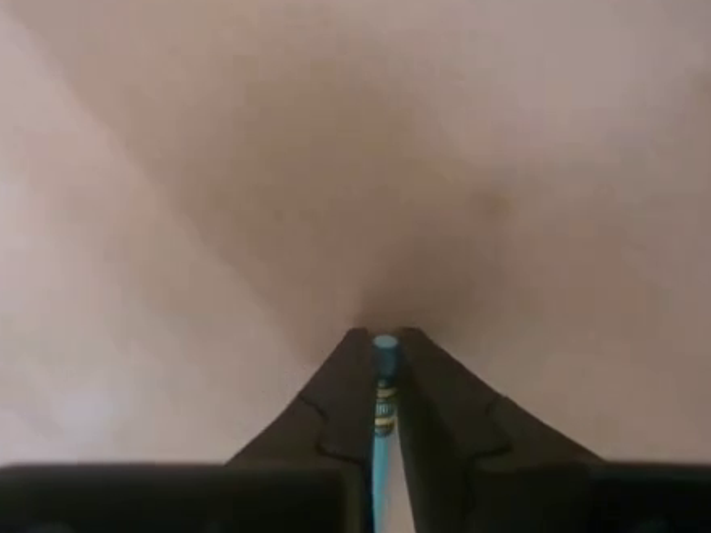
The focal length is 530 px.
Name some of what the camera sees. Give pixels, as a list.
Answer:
- pale teal pen (383, 401)

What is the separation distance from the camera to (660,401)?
109 millimetres

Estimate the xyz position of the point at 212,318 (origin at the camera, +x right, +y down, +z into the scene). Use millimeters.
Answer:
(-30, 11, 109)

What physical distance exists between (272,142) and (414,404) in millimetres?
54

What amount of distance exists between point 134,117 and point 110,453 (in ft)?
0.25

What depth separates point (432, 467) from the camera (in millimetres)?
75

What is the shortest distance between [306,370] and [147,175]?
5.1 centimetres

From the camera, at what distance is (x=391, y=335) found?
0.10 metres

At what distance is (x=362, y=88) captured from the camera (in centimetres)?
9.5

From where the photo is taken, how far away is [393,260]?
0.10 meters

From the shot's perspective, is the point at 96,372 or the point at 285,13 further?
the point at 96,372

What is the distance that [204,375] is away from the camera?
0.368ft

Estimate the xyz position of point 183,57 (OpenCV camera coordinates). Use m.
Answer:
(-0.032, -0.038, 0.095)

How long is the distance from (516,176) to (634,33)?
0.03 m

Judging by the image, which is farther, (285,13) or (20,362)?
(20,362)

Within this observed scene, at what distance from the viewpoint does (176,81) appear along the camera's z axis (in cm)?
9.6

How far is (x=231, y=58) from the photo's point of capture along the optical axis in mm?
95
